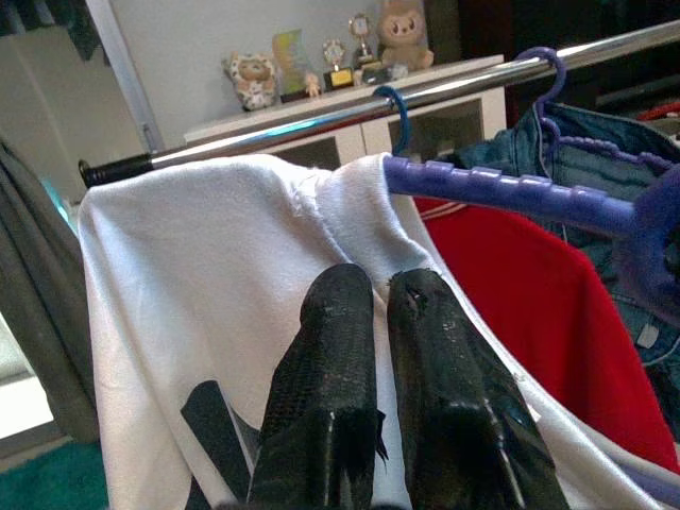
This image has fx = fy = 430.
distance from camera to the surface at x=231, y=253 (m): 0.120
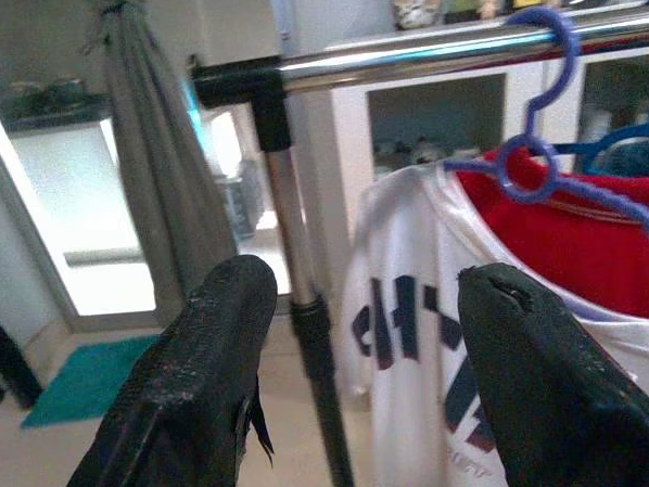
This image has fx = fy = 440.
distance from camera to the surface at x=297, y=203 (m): 0.312
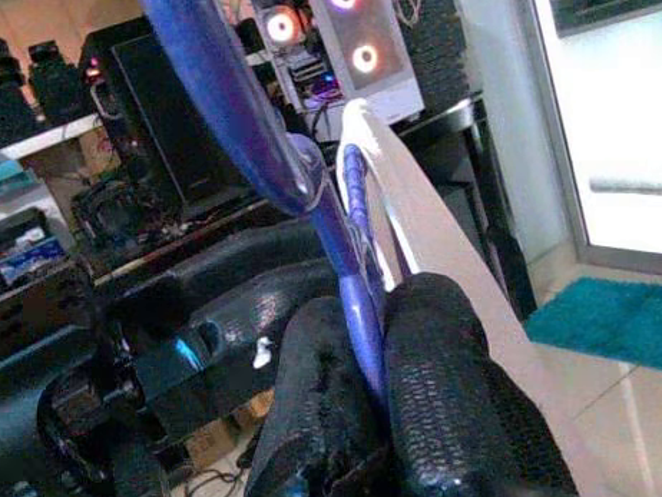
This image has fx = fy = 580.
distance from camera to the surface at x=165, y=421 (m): 0.159
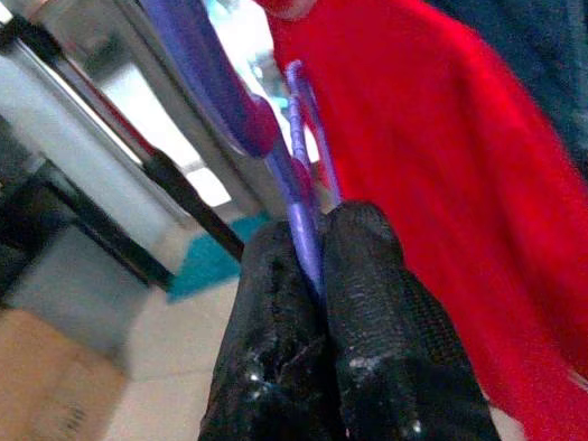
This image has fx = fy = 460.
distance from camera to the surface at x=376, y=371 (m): 0.056
